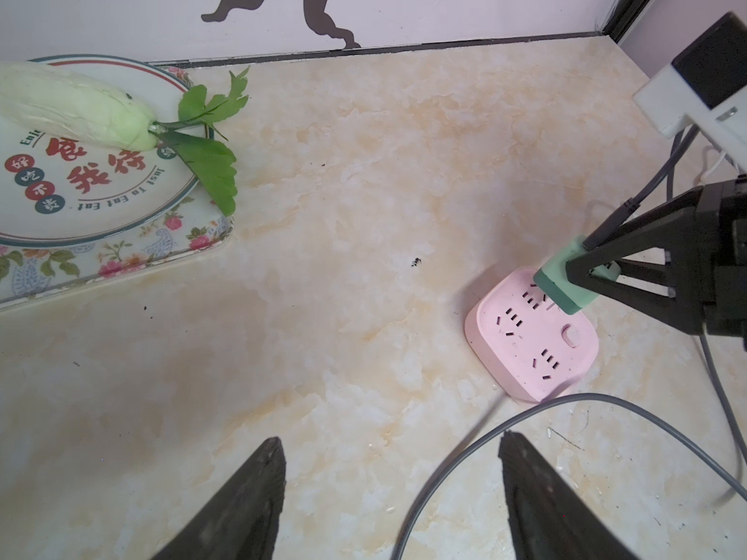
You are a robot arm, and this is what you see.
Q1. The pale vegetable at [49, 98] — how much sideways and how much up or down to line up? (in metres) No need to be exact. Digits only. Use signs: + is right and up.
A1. [-0.26, +0.09]

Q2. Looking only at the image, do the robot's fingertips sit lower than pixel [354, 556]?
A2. no

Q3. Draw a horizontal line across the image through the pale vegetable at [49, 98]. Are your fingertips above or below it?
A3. below

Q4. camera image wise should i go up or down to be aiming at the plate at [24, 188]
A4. up

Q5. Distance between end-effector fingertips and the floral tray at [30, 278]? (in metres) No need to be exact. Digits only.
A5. 0.30

